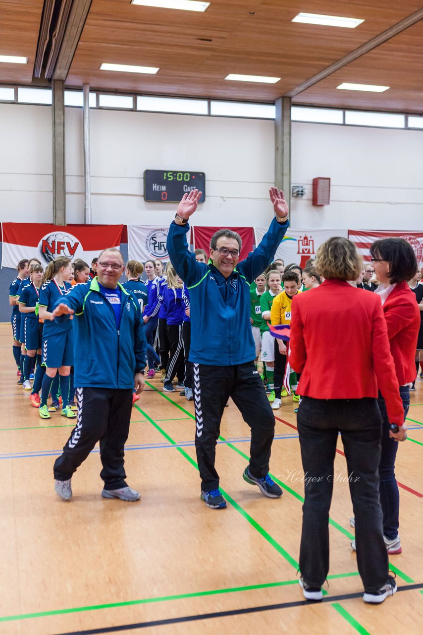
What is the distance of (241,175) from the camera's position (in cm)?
1528

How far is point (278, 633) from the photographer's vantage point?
2383mm

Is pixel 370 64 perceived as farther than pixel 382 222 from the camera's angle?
No

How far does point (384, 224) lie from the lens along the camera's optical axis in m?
16.2

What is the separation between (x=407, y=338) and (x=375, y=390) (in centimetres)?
46

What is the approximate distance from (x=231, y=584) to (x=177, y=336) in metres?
4.96

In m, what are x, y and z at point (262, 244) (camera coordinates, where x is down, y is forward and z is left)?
(-0.47, 3.90, -0.34)

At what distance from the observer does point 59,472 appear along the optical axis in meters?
3.87

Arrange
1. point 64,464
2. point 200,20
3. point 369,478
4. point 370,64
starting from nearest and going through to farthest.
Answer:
point 369,478
point 64,464
point 200,20
point 370,64

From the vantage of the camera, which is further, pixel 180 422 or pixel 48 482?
pixel 180 422

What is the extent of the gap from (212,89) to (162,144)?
1.78m

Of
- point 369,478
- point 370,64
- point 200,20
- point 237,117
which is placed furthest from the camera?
point 237,117

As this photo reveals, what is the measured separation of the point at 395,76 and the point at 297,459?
11103mm

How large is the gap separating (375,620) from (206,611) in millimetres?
708

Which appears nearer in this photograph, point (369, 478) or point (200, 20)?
point (369, 478)

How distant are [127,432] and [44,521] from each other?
74 centimetres

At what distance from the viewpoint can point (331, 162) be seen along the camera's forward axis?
51.8 feet

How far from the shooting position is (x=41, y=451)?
16.4ft

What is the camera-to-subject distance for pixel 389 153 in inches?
636

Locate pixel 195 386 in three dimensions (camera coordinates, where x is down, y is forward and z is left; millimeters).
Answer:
(437, 3797, 102)

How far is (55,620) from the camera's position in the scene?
8.16 feet

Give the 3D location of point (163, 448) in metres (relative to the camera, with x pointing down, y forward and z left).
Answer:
(1.12, 5.11, 0.41)

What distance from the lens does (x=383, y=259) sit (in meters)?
2.91
